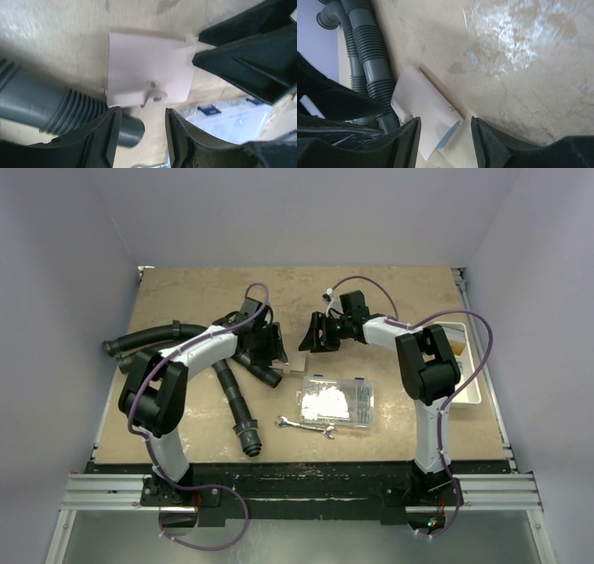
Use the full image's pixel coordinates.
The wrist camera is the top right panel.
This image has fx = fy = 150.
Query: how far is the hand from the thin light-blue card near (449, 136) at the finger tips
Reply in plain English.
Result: The fingertips are 33mm from the thin light-blue card near (449, 136).
